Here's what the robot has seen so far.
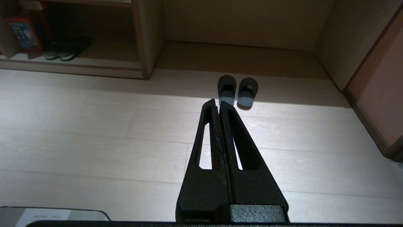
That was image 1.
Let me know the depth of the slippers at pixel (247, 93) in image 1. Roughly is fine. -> approx. 1.1 m
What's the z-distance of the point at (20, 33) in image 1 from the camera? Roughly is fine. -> approx. 1.2 m
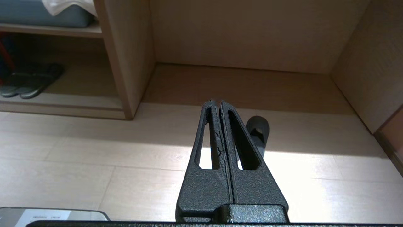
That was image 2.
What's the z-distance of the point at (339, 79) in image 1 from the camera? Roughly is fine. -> approx. 1.2 m
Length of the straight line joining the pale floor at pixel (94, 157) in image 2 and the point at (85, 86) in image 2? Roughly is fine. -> approx. 0.4 m
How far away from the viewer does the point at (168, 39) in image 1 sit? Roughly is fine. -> approx. 1.6 m
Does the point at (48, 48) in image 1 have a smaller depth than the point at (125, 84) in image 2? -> no
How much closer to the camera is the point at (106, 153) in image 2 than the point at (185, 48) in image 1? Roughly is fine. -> 0.7 m
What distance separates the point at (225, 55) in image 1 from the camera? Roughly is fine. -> approx. 1.5 m
